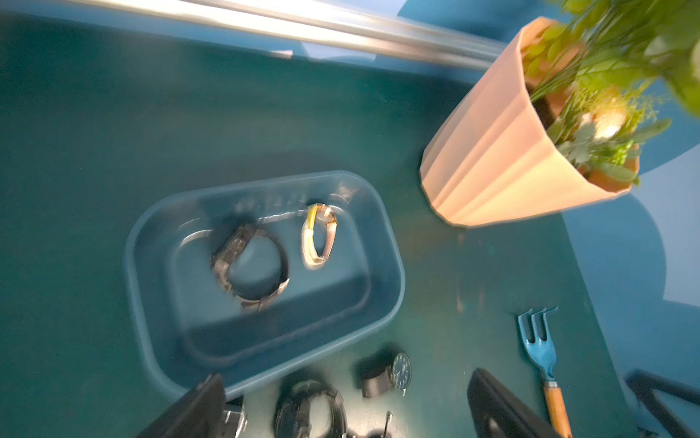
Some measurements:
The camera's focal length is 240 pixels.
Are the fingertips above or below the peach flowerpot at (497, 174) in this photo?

Below.

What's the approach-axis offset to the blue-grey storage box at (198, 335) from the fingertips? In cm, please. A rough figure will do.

About 11 centimeters.

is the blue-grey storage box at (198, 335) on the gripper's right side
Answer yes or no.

No.

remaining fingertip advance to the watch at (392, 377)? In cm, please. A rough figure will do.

About 12 centimeters.

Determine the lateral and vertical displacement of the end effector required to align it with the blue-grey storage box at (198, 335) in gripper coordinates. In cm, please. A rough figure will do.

15 centimeters to the left and 11 centimeters down.

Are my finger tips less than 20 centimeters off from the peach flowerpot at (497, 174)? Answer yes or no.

No.

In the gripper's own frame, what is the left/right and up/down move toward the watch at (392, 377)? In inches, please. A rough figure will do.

2 inches to the right and 7 inches down.

